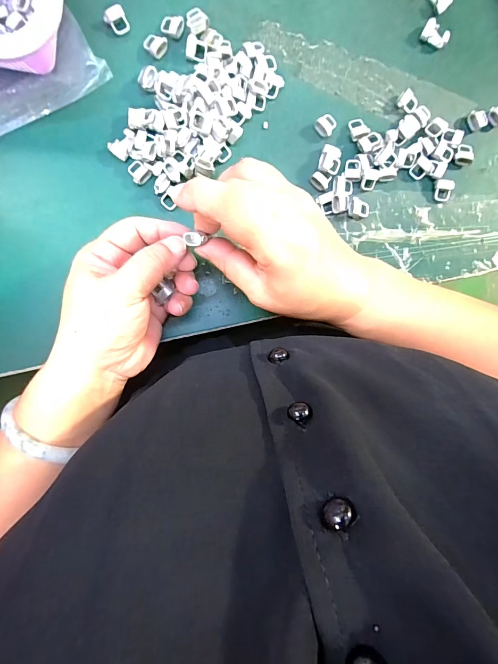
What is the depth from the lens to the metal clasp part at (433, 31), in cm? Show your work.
Edge pixels: (423, 27), (448, 41)
Real size across the view ≈ 2.4 cm
Size in the image = √((448 - 423)² + (41 - 27)²) = 29 px
Focal length ≈ 350 px
Distance from the camera = focal length · real size / size in the image = 350 · 2.4 / 29 = 29.0 cm
